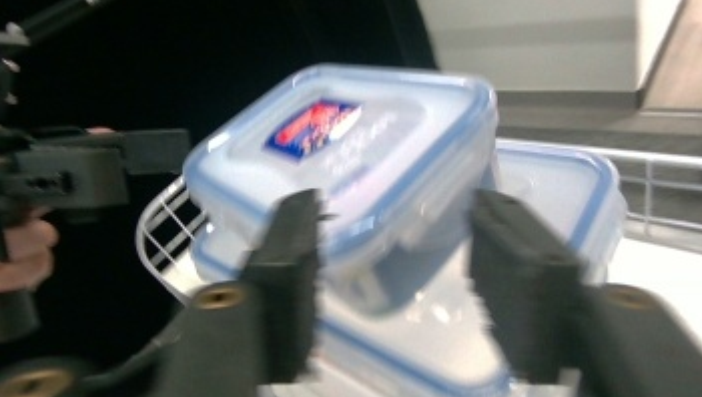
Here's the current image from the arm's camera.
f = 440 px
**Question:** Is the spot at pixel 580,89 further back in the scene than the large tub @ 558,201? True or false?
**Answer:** true

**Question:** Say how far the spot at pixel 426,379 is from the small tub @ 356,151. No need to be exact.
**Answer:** 8 cm

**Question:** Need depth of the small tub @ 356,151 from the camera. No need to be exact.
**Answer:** 16 cm

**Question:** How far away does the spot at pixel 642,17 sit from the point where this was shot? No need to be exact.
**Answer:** 137 cm

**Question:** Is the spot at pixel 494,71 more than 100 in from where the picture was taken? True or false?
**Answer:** false

